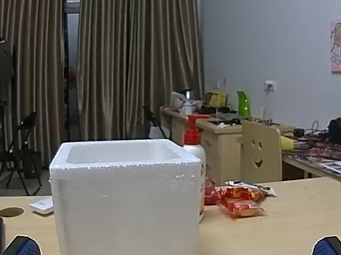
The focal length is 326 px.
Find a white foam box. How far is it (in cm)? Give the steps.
Pixel: (127, 212)
Opposite edges: (54, 217), (200, 212)
Apparent span = √((200 - 54)² + (217 - 212)²) = 146 px
Physical span ≈ 16.6 cm
Distance from the camera = focal length × physical span / apparent span = 326 × 16.6 / 146 = 37.1 cm
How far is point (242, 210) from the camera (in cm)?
58.7
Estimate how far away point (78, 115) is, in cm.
364.4
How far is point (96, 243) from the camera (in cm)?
34.8
